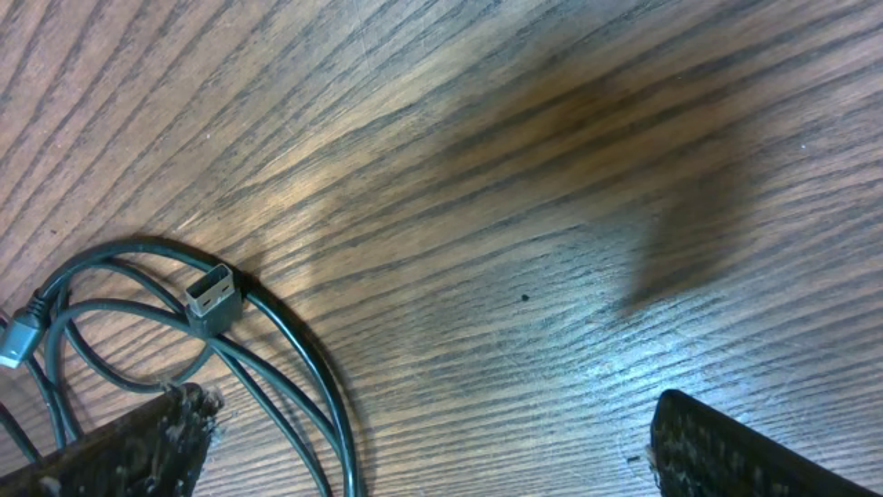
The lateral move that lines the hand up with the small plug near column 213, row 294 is 6.4 centimetres left.
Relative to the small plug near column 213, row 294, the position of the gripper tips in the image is lower.
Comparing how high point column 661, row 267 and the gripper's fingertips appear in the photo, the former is higher.
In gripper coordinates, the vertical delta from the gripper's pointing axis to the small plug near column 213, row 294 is 0.6 centimetres up.
